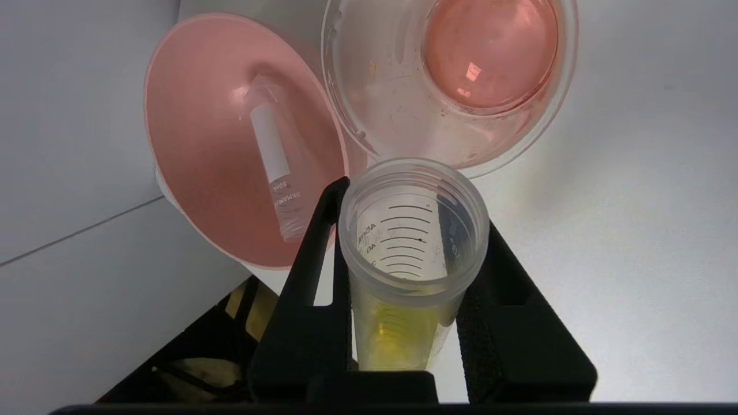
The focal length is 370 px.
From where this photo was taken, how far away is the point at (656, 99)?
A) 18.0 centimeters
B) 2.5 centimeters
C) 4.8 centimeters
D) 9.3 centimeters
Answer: A
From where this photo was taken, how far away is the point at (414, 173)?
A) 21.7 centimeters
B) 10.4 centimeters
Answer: B
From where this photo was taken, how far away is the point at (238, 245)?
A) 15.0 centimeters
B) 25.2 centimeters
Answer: B
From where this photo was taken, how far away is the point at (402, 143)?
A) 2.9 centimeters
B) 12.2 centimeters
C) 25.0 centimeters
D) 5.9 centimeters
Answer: C
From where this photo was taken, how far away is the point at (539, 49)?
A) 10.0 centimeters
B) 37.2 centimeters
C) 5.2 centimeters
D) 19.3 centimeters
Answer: D
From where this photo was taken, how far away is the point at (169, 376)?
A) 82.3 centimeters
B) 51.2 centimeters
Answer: A
